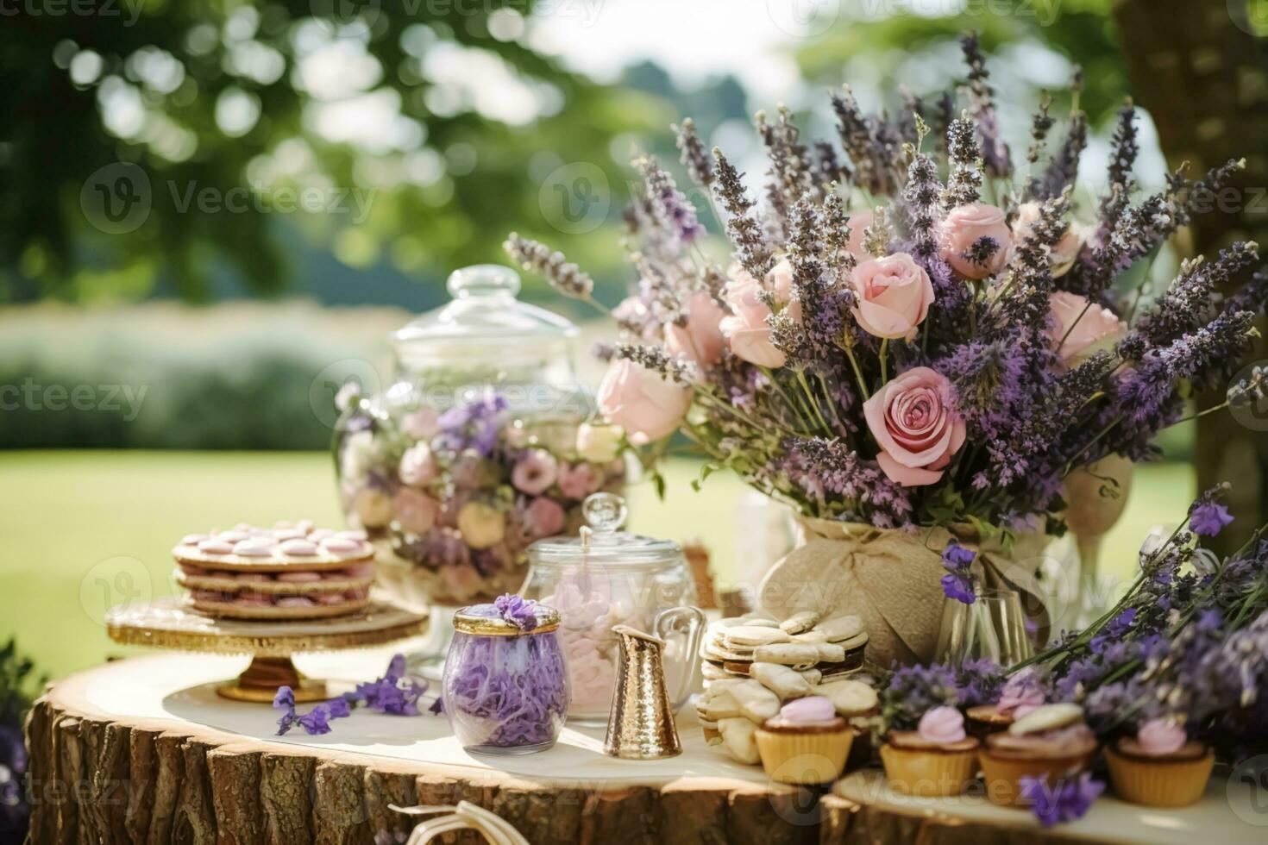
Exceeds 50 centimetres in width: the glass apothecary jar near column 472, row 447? no
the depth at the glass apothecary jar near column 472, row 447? Around 125.3 centimetres.
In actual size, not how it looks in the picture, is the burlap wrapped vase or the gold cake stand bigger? In real life, the gold cake stand.
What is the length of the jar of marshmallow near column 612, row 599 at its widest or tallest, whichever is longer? Looks like 14.2 centimetres.
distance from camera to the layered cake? Somewhere near 118.1 centimetres.
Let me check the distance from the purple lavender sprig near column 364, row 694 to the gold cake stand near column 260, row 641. About 7.6 centimetres.
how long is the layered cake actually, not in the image Maybe 12.9 centimetres.
